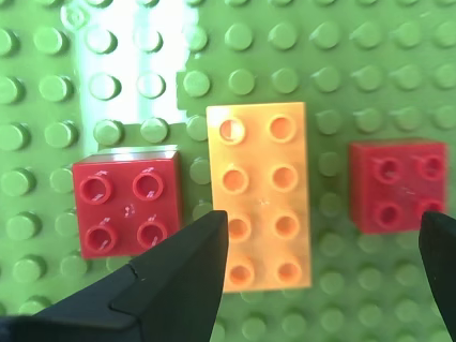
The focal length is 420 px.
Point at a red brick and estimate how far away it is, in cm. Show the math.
Position in the image: (126, 203)
Opposite edges: (76, 206), (181, 196)
Size in pixels = √((181 − 76)² + (206 − 196)²) = 105 px
Real size ≈ 3.4 cm
Depth = focal length × real size ÷ size in pixels = 420 × 3.4 ÷ 105 = 13.6 cm
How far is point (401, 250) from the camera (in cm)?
18.0
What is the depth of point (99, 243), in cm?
14.4
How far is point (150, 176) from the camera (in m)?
0.144
